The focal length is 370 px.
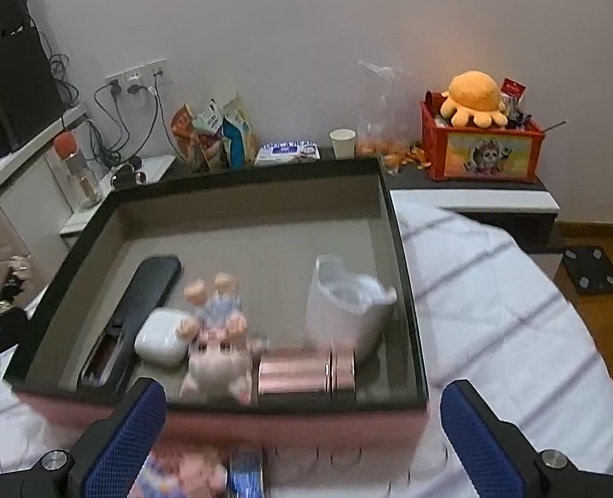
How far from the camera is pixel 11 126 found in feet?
2.647

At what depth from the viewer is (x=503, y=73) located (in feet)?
3.077

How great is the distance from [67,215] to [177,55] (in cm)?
62.8

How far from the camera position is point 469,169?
94.1cm

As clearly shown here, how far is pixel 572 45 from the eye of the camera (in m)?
0.820

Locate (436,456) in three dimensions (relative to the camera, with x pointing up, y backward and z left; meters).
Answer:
(-0.118, -0.180, -0.076)

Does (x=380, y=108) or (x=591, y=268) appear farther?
(x=591, y=268)

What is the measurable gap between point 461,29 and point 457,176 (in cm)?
45.2

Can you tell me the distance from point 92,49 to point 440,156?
3.814 feet

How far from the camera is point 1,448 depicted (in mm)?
195

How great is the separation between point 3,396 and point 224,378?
237 mm

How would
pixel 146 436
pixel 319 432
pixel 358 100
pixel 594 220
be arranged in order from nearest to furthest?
pixel 146 436, pixel 319 432, pixel 358 100, pixel 594 220

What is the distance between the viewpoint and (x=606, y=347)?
0.895m

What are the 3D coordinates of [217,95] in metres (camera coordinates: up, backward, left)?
(0.495, -1.093, 0.279)

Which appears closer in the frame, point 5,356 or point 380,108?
point 5,356

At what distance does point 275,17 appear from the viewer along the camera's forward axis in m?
0.923

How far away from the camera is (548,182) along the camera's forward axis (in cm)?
115.8

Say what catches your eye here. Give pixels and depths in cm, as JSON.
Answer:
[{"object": "paper cup", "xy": [343, 143], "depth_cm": 105.2}, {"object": "red box", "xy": [485, 149], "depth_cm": 89.2}, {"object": "orange plush octopus", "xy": [476, 99], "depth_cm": 84.5}]
